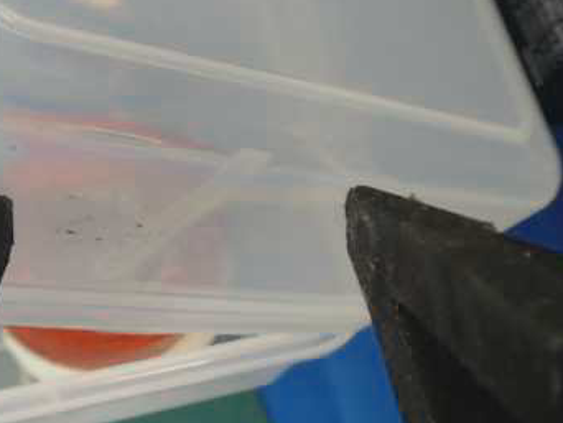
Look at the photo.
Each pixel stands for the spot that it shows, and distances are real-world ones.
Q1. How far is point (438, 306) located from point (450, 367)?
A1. 1.4 centimetres.

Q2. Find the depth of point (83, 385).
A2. 30.4 centimetres.

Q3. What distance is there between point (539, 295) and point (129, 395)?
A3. 21.8 centimetres.

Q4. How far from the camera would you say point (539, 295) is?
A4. 10.3 centimetres.

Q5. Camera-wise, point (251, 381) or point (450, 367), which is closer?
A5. Point (450, 367).

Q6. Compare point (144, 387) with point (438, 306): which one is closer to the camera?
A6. Point (438, 306).

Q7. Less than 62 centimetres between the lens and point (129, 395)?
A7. Yes.

